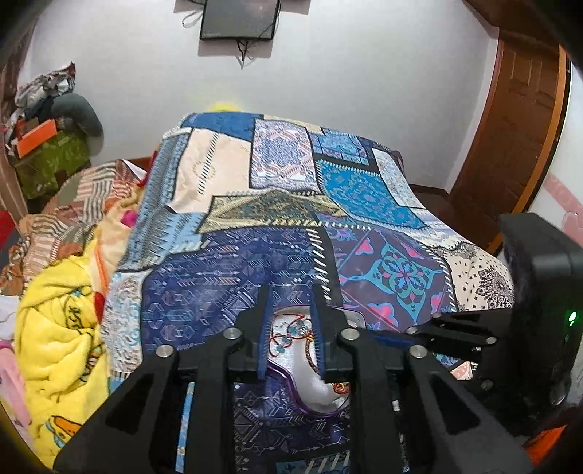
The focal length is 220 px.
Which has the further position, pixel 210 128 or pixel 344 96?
pixel 344 96

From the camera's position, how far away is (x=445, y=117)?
134.1 cm

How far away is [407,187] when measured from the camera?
658mm

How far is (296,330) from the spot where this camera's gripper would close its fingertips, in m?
0.065

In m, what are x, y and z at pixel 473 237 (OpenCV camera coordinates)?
(1.600, 0.020, 1.508)

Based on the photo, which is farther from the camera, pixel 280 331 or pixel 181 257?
pixel 181 257

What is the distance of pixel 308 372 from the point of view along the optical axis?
148mm

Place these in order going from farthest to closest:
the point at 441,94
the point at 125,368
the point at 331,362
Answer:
1. the point at 441,94
2. the point at 125,368
3. the point at 331,362

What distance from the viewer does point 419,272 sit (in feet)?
0.873

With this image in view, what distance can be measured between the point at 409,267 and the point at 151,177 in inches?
20.05

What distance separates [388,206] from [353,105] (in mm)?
1054

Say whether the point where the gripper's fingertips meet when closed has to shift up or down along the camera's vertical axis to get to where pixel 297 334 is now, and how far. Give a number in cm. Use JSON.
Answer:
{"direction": "down", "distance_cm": 4.8}

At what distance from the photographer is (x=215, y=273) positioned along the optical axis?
21.5cm

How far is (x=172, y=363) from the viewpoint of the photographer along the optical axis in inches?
2.27

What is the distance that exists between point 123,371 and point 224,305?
0.151 metres

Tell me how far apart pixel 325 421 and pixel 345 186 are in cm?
52.1

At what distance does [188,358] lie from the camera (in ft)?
0.212

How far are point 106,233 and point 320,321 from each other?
1.429ft

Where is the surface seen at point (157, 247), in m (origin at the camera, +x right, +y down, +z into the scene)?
(-0.175, 0.016, 0.252)

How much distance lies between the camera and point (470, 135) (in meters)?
1.423

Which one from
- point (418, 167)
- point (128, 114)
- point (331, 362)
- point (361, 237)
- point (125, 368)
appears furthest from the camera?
point (418, 167)

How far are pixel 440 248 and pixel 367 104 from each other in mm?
1287

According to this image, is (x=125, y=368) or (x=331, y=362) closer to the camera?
(x=331, y=362)

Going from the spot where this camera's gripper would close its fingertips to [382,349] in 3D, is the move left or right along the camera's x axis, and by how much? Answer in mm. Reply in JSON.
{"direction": "right", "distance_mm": 34}

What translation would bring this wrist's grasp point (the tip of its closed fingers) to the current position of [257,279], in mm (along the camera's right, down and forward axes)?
(-34, 9, 86)

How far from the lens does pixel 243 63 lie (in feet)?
3.150

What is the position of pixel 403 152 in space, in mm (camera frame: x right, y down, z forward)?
(891, -662, 1548)
